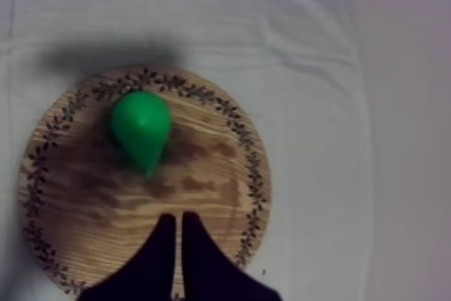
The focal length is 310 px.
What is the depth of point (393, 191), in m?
0.451
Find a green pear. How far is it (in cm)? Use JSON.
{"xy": [141, 128], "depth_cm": 29.7}
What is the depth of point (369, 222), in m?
0.482
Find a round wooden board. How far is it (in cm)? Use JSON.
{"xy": [225, 200], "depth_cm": 38.4}
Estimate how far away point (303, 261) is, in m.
0.431
